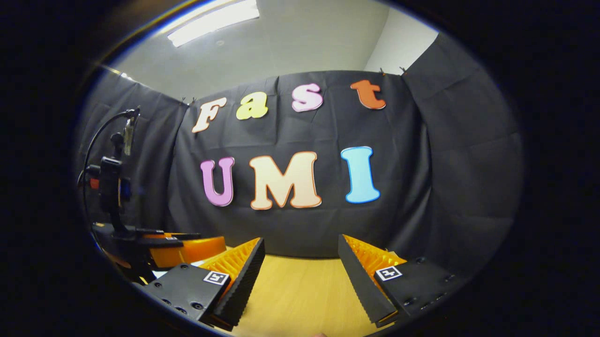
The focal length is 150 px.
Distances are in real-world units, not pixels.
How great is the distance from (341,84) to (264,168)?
798 mm

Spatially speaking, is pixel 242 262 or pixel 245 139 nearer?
pixel 242 262

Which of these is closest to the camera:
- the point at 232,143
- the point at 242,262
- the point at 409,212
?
the point at 242,262

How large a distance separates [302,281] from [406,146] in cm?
92.5

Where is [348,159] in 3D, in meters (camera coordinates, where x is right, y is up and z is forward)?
(0.238, 0.075, 0.712)

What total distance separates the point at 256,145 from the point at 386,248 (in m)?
0.959

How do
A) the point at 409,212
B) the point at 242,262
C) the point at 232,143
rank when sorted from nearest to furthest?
1. the point at 242,262
2. the point at 409,212
3. the point at 232,143

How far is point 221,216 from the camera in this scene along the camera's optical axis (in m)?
0.741

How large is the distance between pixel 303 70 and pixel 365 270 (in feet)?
8.935

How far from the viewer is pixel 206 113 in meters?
0.917

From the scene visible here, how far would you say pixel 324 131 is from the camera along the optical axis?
2.505ft

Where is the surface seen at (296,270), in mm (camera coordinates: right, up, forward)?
(-18, -516, 561)

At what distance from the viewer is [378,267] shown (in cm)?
7.6

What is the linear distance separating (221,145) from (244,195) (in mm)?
383

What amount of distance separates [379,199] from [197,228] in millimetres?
1114

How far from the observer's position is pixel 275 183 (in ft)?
2.403

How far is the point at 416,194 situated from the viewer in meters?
0.639

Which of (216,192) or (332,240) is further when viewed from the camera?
(216,192)

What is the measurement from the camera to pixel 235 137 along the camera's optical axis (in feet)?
2.666

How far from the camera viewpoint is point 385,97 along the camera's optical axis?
75.7 centimetres

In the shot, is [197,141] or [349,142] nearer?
[349,142]

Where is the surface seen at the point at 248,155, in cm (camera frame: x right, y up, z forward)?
(-28.0, 10.5, 77.4)

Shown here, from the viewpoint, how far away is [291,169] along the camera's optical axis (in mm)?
739
